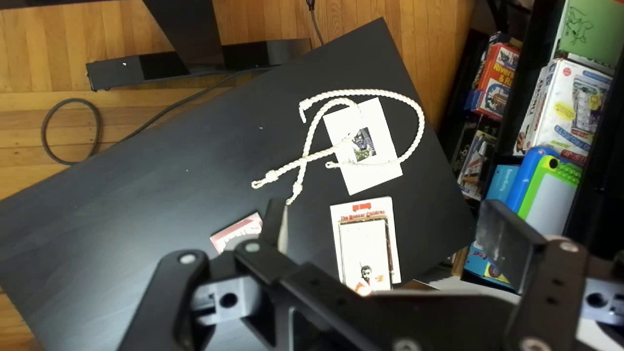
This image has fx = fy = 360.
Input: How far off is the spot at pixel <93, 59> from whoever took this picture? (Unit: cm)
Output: That's 108.1 centimetres.
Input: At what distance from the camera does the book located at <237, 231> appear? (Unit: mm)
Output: Somewhere near 730 millimetres.
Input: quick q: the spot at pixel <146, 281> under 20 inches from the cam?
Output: no
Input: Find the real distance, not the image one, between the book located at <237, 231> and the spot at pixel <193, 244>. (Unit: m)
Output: ~0.091 metres
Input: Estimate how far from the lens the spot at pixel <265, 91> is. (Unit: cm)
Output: Looks like 72.6 centimetres.
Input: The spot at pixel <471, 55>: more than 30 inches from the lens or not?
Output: yes
